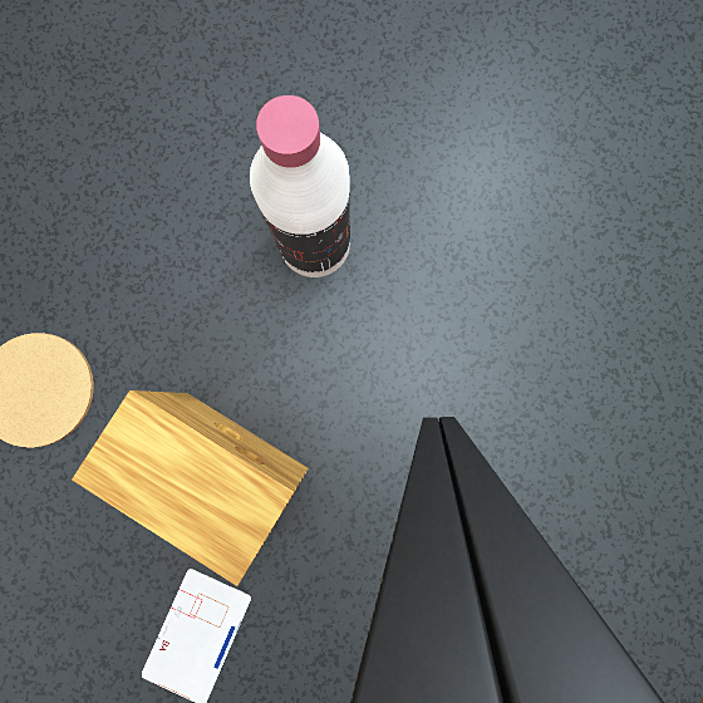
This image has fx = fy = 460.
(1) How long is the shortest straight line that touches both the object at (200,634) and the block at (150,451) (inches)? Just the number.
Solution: 1.8
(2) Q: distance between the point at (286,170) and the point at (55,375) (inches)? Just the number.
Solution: 10.6
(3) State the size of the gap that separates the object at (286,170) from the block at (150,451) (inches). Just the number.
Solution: 5.1
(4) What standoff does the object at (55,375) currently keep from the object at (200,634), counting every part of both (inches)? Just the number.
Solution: 5.7
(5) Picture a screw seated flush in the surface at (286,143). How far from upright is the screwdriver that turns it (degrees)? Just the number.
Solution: 0
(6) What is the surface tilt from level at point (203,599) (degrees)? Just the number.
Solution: 0
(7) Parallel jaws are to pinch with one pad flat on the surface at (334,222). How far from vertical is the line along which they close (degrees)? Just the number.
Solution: 90
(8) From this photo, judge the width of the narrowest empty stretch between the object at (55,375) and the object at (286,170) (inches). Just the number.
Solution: 7.1
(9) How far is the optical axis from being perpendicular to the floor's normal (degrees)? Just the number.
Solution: 84
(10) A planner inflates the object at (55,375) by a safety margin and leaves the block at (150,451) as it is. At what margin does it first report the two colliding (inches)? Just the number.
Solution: 2.4
